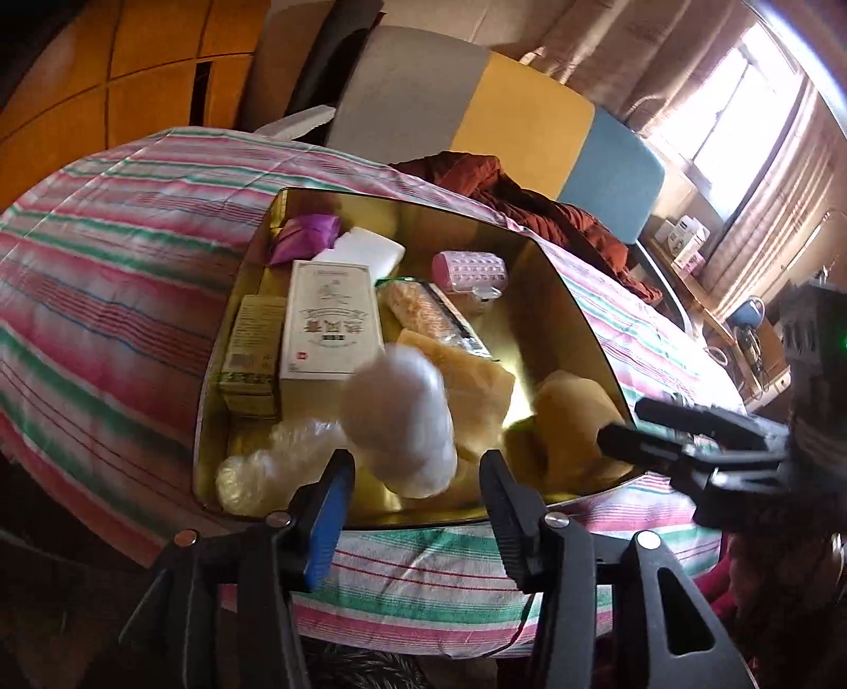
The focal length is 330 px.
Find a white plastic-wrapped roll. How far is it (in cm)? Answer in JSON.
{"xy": [403, 419], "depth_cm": 10.7}
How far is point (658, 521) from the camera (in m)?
0.225
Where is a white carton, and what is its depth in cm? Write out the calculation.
Pixel: (330, 324)
Endpoints: (285, 318), (380, 327)
Size in the image = √((380 − 285)² + (327 − 318)²) = 95 px
Physical size ≈ 5.2 cm
Depth = focal length × physical size / size in the image = 330 × 5.2 / 95 = 18.1 cm
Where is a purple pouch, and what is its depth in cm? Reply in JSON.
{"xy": [308, 236], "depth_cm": 24.3}
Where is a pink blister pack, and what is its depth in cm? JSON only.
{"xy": [471, 270], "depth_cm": 28.8}
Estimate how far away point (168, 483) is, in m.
0.136
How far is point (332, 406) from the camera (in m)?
0.156
